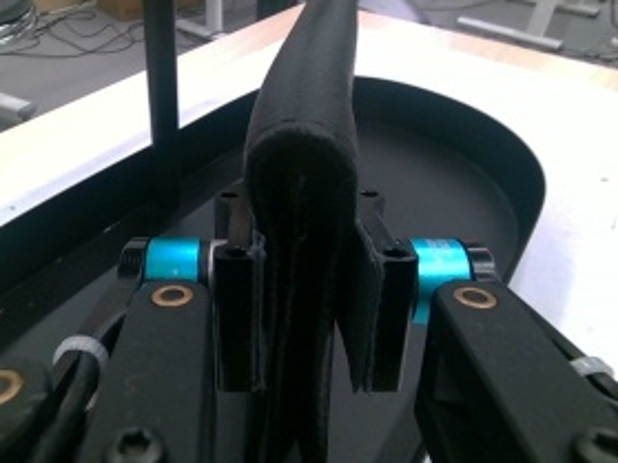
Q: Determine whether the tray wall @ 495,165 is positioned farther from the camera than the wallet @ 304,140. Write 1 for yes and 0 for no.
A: 1
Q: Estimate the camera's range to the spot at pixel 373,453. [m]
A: 0.149
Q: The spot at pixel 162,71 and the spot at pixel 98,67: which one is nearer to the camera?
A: spot at pixel 162,71
